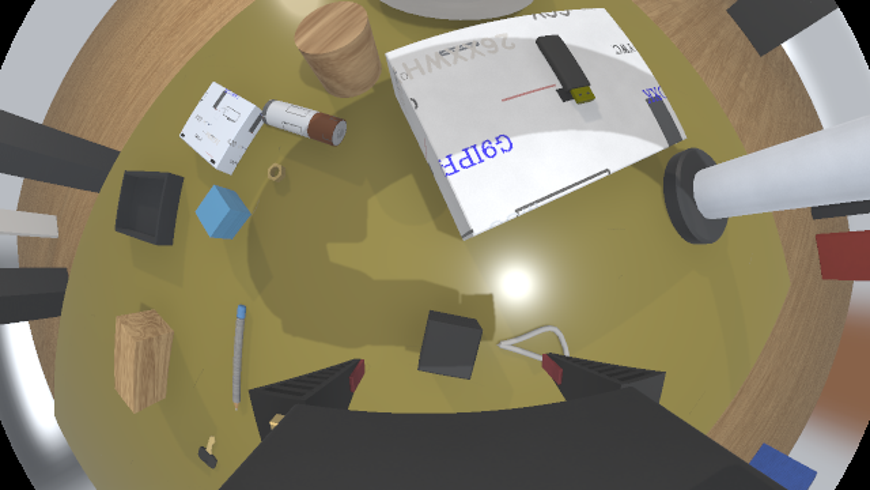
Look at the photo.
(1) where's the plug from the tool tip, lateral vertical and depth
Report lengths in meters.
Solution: Right by 0.068 m, up by 0.164 m, back by 0.000 m
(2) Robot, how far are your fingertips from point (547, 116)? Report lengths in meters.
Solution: 0.143 m
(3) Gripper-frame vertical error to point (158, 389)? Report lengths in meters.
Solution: Down by 0.092 m
